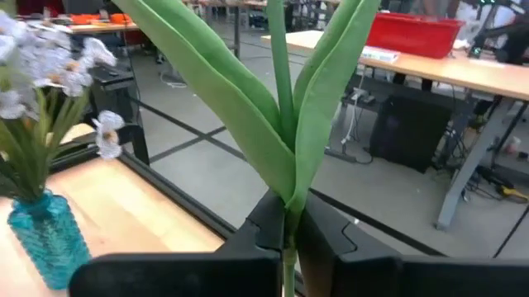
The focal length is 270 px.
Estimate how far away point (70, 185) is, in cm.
50.0
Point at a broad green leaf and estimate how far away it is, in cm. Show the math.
Pixel: (329, 79)
Opposite edges: (304, 97), (335, 108)
Span in pixels = √((335 − 304)² + (108 − 97)²) = 33 px
Real span ≈ 1.2 cm
Distance = focal length × real span ÷ span in pixels = 270 × 1.2 ÷ 33 = 9.8 cm
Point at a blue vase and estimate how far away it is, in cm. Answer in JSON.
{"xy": [41, 221], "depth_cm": 29.3}
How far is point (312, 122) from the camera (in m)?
0.090
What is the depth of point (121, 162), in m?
0.570
